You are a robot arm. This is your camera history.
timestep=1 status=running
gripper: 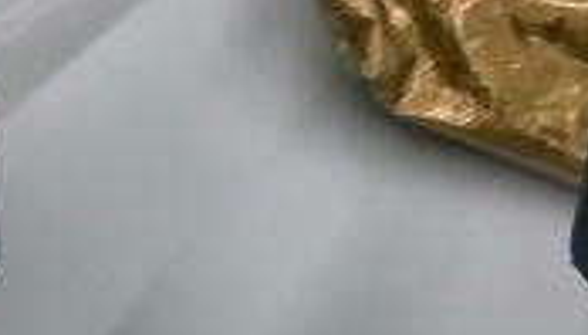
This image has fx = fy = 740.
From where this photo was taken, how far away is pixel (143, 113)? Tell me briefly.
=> Close to 15.6cm.
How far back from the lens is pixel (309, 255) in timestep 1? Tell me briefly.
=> Roughly 14.6cm.
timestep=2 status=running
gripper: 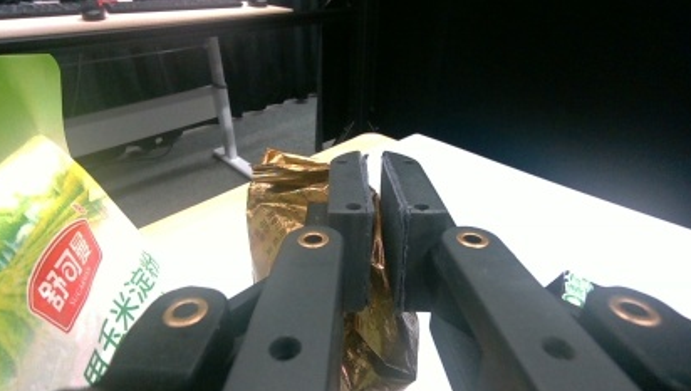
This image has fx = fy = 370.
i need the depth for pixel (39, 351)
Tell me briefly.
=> About 8.8cm from the camera.
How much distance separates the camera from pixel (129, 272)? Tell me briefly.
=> 13.4cm from the camera.
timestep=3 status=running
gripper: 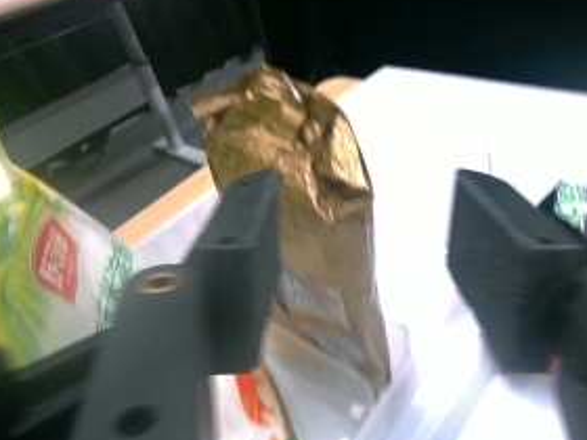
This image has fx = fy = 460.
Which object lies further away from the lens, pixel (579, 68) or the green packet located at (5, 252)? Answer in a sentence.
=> I'd go with pixel (579, 68).
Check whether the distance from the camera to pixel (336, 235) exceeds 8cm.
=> Yes.
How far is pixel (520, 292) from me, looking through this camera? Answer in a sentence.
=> Pixel (520, 292) sits about 7.6cm away.
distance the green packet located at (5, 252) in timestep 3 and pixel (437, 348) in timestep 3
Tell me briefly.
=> Best guess: 21.7cm.
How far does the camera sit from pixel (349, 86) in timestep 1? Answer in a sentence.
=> That's 17.4cm.
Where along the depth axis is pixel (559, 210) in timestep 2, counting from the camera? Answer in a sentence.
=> I'd say 39.6cm.
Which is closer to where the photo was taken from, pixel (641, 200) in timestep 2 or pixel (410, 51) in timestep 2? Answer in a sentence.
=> It's pixel (641, 200) in timestep 2.
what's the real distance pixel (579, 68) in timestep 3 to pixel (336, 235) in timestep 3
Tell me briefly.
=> Around 104.8cm, point to point.
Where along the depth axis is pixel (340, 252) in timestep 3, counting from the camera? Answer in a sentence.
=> That's 15.6cm.
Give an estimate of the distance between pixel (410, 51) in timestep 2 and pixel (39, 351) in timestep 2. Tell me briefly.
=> Somewhere around 129.4cm.
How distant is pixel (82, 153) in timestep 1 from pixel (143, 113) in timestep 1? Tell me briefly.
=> Roughly 1.7cm in a straight line.
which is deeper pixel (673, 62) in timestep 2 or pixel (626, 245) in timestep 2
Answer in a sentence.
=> My answer is pixel (673, 62) in timestep 2.
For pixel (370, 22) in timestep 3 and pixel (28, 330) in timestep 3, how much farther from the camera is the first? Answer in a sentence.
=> That's about 116.2cm.
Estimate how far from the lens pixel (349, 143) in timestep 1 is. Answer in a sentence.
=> It's about 16.4cm away.
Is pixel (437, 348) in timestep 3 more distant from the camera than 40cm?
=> No.
